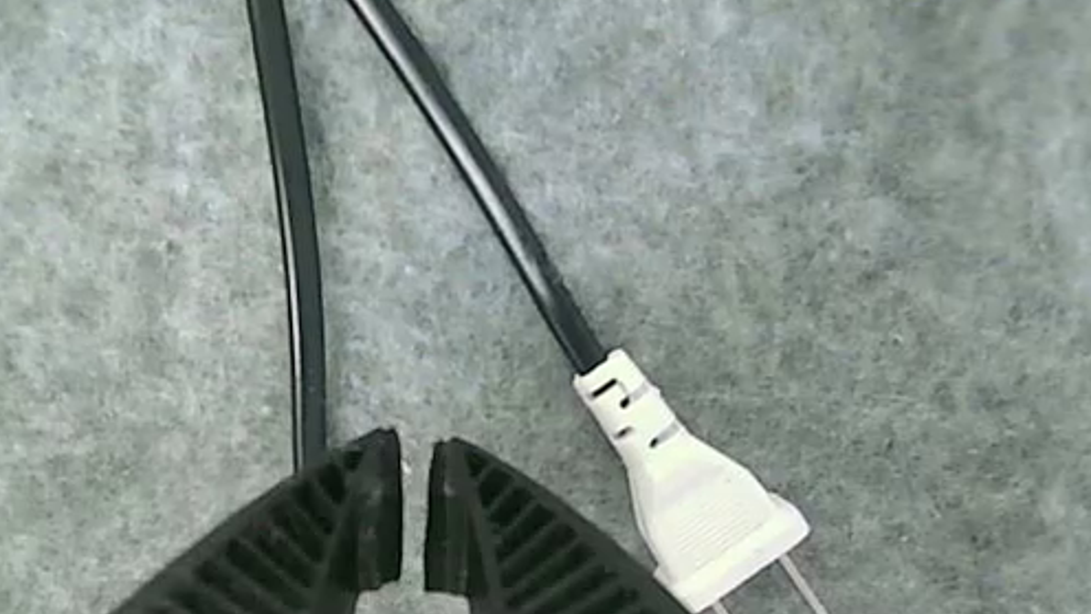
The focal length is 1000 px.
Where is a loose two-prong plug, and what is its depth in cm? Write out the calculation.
Location: (696, 507)
Opposite edges: (652, 549), (737, 463)
Size in the image = √((737 − 652)² + (549 − 463)²) = 121 px
Actual size ≈ 1.8 cm
Depth = focal length × actual size ÷ size in the image = 1000 × 1.8 ÷ 121 = 14.9 cm
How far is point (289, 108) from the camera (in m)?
0.146
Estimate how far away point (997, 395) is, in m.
0.165
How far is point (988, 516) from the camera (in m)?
0.167
